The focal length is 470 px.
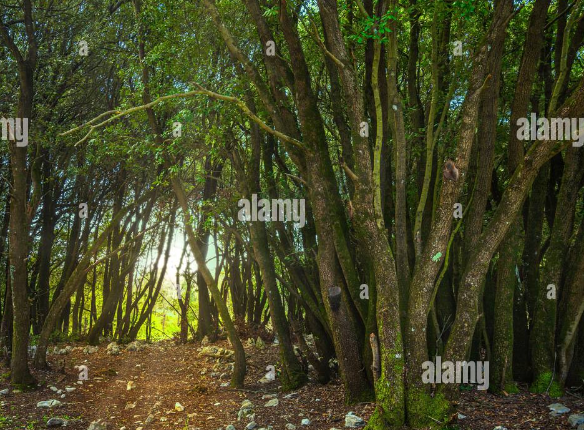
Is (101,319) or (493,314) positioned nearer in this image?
(493,314)

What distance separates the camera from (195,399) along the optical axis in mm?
7685

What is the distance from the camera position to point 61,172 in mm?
13277

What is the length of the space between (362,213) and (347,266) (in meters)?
1.19

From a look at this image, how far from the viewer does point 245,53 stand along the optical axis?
28.1 ft

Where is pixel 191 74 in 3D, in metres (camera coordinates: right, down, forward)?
(-1.73, -2.39, 8.18)

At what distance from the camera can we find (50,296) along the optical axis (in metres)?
15.2

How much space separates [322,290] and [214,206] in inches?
140

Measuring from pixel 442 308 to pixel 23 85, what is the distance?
25.3 ft

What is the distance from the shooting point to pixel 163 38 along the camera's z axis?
8118 mm

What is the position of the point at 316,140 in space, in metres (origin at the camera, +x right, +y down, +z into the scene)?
(0.31, -0.96, 6.29)

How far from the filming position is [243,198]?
26.0 ft

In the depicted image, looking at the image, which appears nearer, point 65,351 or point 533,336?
point 533,336

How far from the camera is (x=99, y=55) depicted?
11369mm

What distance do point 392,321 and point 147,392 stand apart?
17.8 ft

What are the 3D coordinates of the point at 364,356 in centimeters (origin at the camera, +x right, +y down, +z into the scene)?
(95, 186, 620)

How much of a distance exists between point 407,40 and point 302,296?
4.75m

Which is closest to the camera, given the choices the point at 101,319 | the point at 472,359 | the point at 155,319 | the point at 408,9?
the point at 408,9

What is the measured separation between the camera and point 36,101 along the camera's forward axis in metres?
10.1

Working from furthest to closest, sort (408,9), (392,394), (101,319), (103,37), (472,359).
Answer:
(101,319) → (103,37) → (472,359) → (408,9) → (392,394)

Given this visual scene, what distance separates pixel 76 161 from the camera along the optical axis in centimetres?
1314

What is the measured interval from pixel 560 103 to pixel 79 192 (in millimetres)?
12304
